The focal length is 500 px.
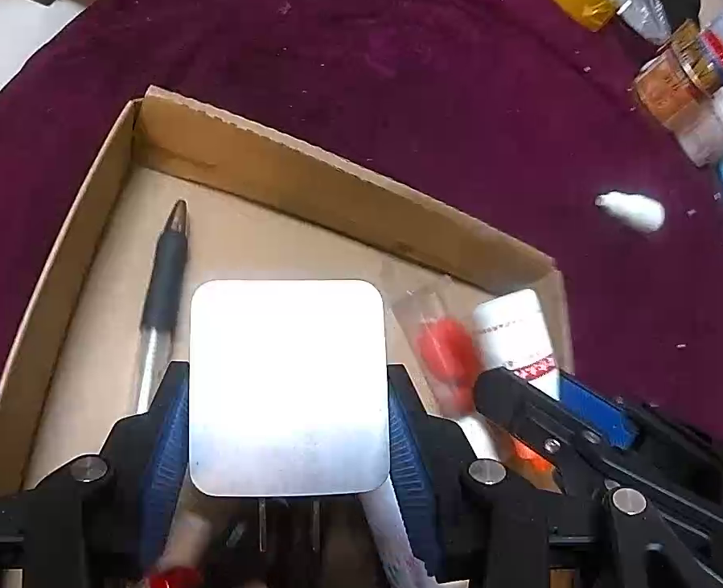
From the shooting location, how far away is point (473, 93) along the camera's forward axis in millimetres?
317

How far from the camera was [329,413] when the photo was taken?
0.332ft

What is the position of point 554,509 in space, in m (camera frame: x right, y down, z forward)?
(0.034, 0.037, 0.074)

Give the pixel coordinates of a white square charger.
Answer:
(289, 387)

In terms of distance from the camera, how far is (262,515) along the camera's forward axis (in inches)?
5.69

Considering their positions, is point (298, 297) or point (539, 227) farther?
point (539, 227)

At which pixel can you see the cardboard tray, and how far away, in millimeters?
[341, 174], 184 millimeters

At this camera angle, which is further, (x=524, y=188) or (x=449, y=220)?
(x=524, y=188)

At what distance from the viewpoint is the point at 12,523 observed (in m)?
0.058

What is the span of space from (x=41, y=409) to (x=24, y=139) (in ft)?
0.347

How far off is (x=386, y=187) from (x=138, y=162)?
0.099 m

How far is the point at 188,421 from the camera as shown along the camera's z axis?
98mm

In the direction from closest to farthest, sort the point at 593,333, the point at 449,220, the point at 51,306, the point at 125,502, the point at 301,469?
the point at 125,502
the point at 301,469
the point at 51,306
the point at 449,220
the point at 593,333

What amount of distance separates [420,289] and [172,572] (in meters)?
0.161

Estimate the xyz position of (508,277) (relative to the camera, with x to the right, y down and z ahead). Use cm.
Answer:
(7.3, -0.7, 23.8)

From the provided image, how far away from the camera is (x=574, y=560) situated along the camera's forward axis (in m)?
0.068

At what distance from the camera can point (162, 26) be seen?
7.94 inches

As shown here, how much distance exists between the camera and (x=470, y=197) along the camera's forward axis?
0.274 m

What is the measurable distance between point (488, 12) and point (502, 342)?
12.78 inches
